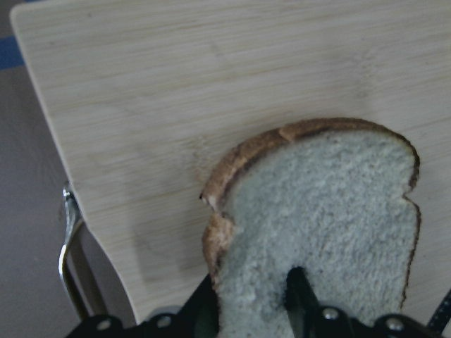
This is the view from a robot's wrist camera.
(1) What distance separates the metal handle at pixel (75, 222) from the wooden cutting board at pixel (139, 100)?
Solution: Around 5.8 cm.
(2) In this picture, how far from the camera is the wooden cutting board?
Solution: Somewhere near 11.3 cm.
